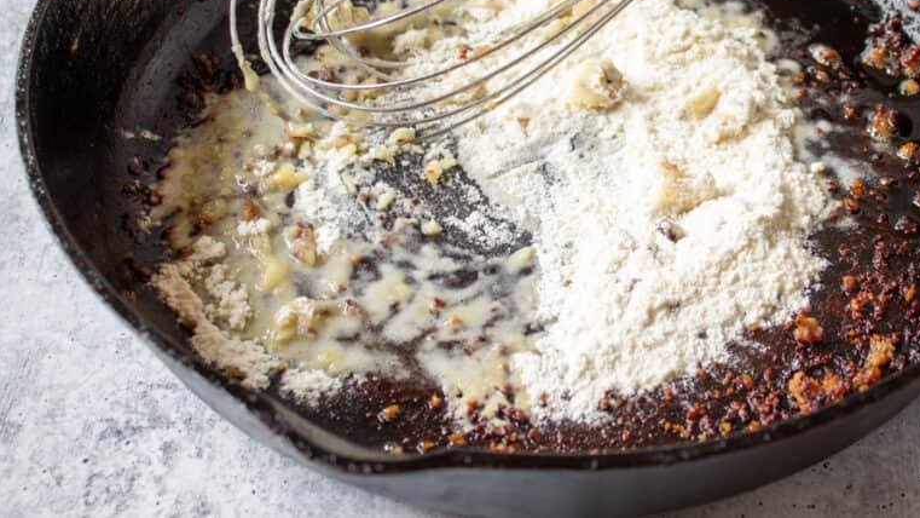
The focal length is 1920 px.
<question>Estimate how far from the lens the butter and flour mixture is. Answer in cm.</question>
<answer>57.0 cm</answer>
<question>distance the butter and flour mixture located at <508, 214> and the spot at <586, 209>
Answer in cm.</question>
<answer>2.4 cm</answer>
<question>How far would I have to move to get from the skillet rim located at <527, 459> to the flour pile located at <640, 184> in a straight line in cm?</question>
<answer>12.7 cm</answer>
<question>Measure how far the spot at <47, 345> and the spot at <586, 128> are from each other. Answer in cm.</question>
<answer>17.2 cm</answer>
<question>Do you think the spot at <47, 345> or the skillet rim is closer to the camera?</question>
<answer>The skillet rim</answer>
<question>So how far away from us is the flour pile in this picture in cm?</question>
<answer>56.9 cm</answer>
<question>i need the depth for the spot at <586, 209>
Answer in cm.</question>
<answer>56.6 cm</answer>
